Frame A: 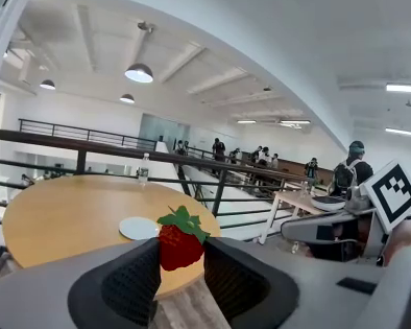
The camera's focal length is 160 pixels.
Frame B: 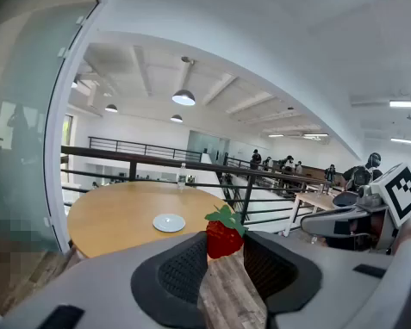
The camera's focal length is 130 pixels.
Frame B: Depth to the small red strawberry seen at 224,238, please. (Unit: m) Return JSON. {"estimate_m": 0.10}
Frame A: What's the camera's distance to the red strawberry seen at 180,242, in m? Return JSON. {"estimate_m": 0.11}
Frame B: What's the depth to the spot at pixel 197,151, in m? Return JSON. {"estimate_m": 7.25}
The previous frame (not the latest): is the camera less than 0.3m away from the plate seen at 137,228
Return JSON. {"estimate": false}
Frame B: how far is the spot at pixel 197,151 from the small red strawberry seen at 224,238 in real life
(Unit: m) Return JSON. {"estimate_m": 7.20}
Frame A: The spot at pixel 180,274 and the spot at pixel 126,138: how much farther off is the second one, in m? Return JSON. {"estimate_m": 5.66}
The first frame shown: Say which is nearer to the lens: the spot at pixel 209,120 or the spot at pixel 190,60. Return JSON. {"estimate": "spot at pixel 190,60"}
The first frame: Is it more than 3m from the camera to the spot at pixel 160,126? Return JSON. {"estimate": true}
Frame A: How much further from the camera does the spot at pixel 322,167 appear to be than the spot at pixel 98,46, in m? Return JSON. {"estimate_m": 2.29}
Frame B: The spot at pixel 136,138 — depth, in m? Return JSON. {"estimate_m": 6.06}
